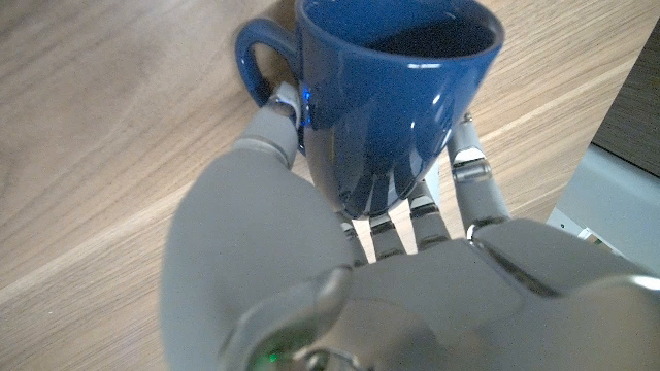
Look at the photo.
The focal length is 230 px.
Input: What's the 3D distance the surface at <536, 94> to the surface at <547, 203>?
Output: Around 249 mm
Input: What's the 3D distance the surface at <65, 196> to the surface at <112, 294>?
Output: Around 119 mm
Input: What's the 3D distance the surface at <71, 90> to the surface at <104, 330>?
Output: Around 263 mm
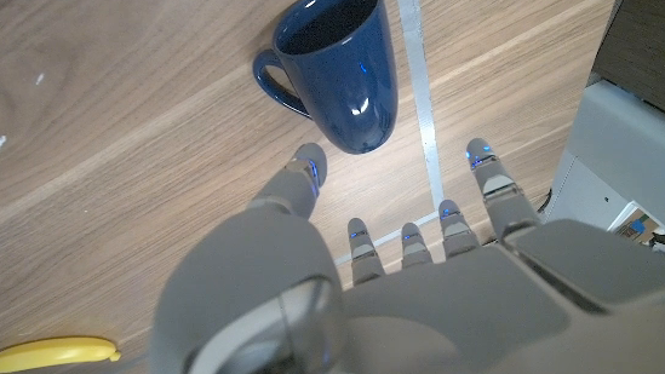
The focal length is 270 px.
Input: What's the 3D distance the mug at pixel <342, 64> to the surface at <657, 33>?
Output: Around 1846 mm
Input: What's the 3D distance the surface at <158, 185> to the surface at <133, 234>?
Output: Around 88 mm
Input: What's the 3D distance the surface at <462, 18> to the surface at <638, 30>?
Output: Around 1720 mm
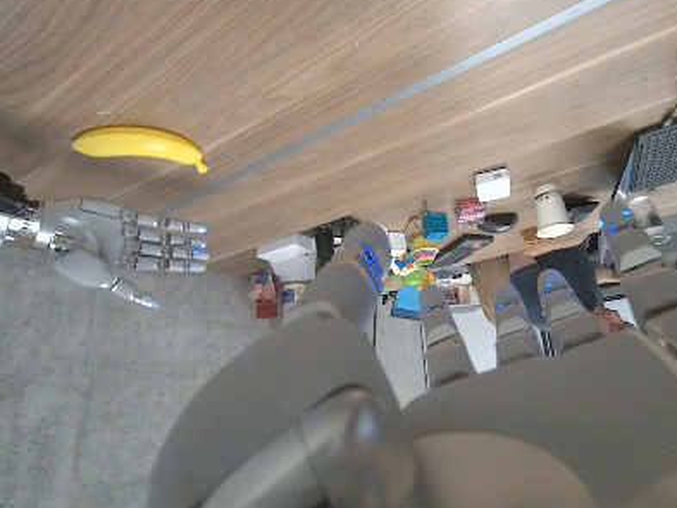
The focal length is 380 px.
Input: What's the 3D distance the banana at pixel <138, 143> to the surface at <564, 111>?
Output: Around 654 mm
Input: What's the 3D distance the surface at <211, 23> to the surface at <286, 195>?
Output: Around 387 mm
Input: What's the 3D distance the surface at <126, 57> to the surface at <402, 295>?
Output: Around 1406 mm
